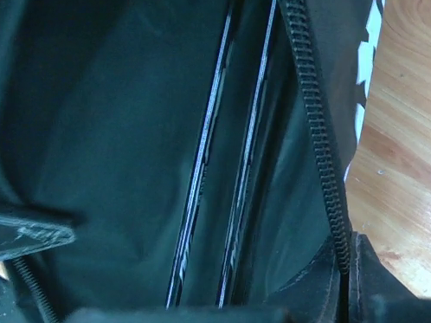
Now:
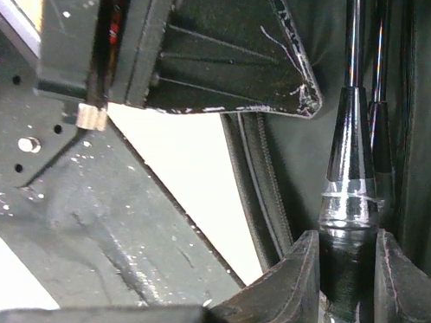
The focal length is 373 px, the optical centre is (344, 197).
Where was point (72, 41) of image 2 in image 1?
out of view
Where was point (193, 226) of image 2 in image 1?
out of view
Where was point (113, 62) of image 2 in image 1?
out of view
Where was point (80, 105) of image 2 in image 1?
out of view
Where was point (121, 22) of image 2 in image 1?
out of view
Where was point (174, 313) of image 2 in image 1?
on the gripper
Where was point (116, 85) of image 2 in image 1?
out of view
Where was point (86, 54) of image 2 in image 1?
out of view
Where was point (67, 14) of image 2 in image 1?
out of view
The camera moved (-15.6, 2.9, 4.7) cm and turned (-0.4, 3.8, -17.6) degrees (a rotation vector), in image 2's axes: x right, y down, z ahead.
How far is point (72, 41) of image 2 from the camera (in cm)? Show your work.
Same point in image 1: out of view, so can't triangulate
Estimated depth ≈ 9.0 cm
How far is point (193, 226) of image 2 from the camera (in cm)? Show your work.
Same point in image 1: out of view, so can't triangulate
Estimated depth ≈ 24.6 cm
